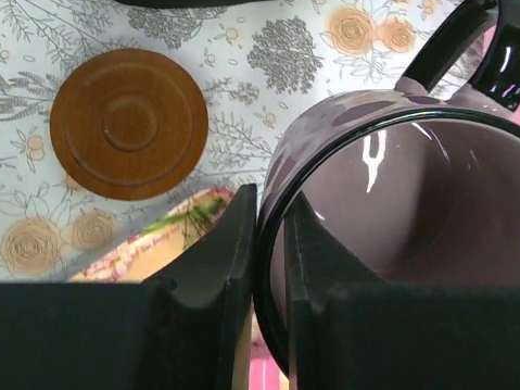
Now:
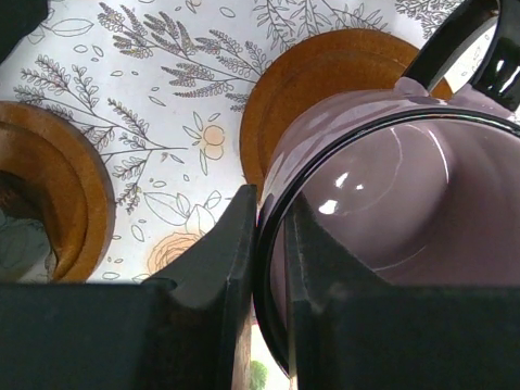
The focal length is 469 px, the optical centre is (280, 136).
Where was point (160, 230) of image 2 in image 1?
[5, 223]
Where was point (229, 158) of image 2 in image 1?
[50, 156]
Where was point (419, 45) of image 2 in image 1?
[166, 53]
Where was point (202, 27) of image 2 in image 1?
[12, 71]
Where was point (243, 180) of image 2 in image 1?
[63, 170]
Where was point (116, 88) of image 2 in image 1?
out of view
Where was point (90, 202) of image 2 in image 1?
out of view
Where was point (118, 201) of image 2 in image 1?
out of view
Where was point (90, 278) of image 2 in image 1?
out of view
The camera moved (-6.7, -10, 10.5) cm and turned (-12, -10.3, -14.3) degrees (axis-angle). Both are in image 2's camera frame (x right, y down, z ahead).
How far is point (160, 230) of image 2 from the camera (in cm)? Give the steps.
Match in image 1: (5, 223)
Lens distortion: small
Without the rotation = (5, 223) rotated by (12, 10.3, 14.3) degrees = (109, 67)
Disparity in y = 67 - 230 = -163 px
Pixels from centre = 67 - 136 = -69 px
Depth = (focal length * move down - pixels from centre * move ahead) / disparity = (469 * (-10) - (-69) * 10.5) / (-163) = (-4690 - (-724.5)) / (-163) = -3965.5 / (-163) = 24.3 cm
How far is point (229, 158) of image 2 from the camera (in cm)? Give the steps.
Match in image 1: (50, 156)
Lens distortion: small
Without the rotation = (50, 156) rotated by (12, 10.3, 14.3) degrees = (156, 15)
Disparity in y = 15 - 158 = -143 px
Pixels from centre = 15 - 136 = -121 px
Depth = (focal length * move down - pixels from centre * move ahead) / disparity = (469 * (-10) - (-121) * 10.5) / (-143) = (-4690 - (-1270.5)) / (-143) = -3419.5 / (-143) = 23.9 cm
